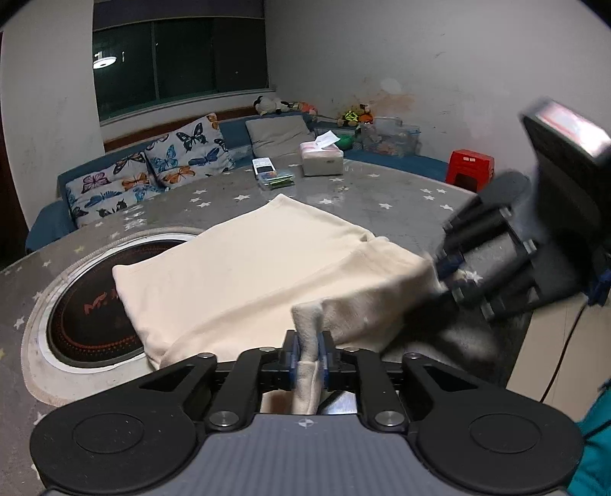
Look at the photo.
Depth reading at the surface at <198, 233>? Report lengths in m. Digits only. 0.39
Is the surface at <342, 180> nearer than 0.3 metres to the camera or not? nope
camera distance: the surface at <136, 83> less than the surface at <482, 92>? nope
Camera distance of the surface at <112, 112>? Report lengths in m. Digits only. 1.91
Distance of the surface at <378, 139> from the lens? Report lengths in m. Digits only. 2.03
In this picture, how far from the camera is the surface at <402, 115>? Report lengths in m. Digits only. 2.03
